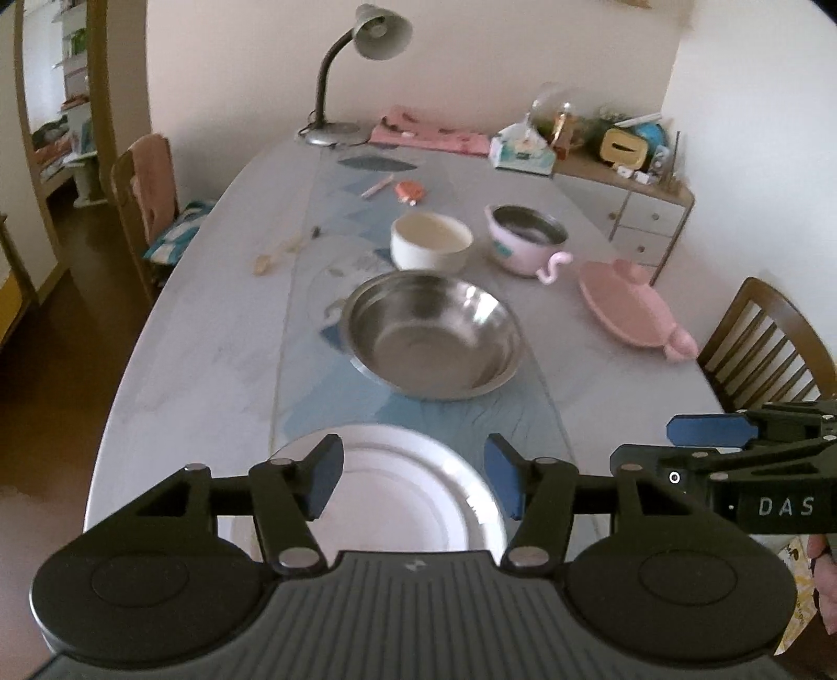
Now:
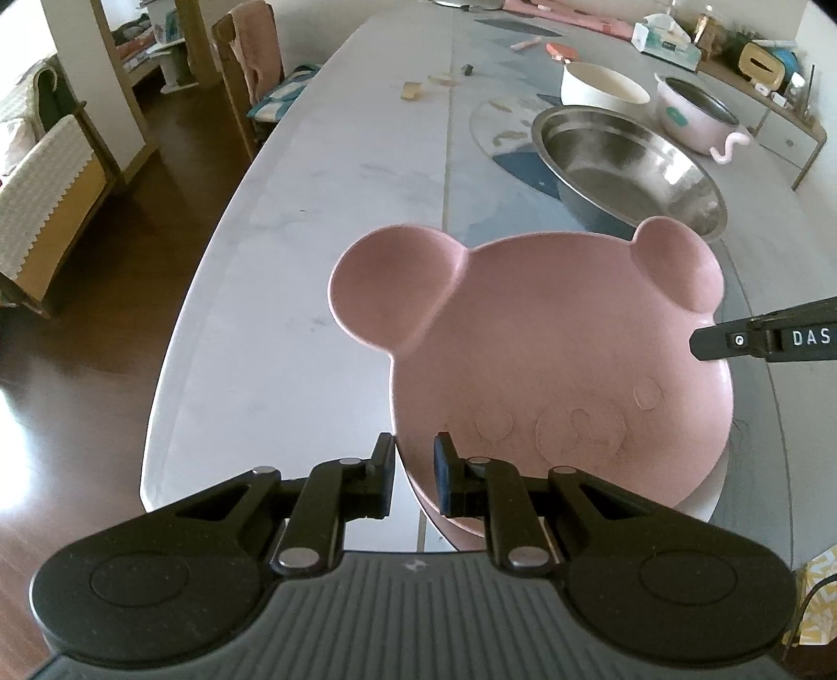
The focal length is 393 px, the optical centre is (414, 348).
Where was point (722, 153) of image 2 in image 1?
[548, 274]
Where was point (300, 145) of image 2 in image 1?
[172, 326]
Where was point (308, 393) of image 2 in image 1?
hidden
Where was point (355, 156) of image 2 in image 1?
[213, 338]
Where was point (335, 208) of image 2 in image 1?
[196, 390]
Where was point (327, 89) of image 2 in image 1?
[197, 260]
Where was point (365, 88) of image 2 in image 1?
[228, 260]
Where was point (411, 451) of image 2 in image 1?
hidden
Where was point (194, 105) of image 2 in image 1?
[102, 224]
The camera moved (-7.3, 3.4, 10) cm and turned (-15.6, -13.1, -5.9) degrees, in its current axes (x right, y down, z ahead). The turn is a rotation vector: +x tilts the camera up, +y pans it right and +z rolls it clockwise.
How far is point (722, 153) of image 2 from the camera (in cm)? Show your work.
Match in image 1: (548, 274)
Lens distortion: too large to triangulate
Depth by eye ≈ 34.6 cm
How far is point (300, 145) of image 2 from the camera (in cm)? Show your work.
Match in image 1: (172, 326)
Lens distortion: too large to triangulate
Depth by eye ≈ 35.2 cm
